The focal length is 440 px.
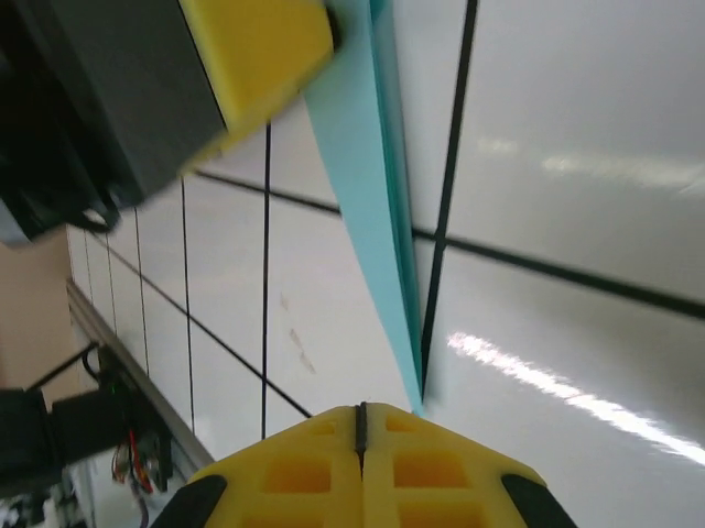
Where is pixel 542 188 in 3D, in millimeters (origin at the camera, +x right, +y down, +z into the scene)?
(48, -20, 110)

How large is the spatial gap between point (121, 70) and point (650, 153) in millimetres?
125

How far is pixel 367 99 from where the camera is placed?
14.7 centimetres

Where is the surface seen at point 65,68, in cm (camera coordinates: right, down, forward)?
(-7.4, -5.2, 11.1)

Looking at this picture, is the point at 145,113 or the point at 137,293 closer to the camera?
the point at 145,113

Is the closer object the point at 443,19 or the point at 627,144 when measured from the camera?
the point at 627,144

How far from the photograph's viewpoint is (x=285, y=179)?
192 millimetres

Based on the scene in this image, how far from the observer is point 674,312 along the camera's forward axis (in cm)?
9.3

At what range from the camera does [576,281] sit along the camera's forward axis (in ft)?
0.351

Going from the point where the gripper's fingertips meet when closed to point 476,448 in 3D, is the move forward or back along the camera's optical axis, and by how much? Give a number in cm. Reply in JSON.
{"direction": "back", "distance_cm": 2.3}

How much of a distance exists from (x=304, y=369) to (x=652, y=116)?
162mm

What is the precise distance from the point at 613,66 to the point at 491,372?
0.084 m

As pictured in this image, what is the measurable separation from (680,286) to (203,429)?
309 mm

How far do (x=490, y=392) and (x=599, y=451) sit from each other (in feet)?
0.103

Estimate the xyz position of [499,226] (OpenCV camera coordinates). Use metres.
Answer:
(0.041, -0.012, 0.120)

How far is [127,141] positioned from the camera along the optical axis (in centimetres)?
11.6

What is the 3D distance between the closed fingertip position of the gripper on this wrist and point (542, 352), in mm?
56

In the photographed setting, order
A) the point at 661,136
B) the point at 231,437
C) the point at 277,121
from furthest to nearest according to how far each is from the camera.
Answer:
the point at 231,437, the point at 277,121, the point at 661,136

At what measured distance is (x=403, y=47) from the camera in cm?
13.4

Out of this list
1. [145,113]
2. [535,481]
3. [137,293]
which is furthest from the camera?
[137,293]

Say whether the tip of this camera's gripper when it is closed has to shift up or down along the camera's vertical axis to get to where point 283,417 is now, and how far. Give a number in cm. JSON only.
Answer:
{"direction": "down", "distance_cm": 4.3}

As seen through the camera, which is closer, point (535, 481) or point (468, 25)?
point (535, 481)

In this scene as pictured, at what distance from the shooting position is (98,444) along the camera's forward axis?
0.404 meters

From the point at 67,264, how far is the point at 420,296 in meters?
0.664

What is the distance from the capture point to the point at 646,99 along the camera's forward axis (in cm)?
9.1

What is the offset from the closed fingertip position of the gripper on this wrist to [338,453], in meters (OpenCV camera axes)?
(-0.004, -0.005, -0.024)

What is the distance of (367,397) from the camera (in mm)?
173
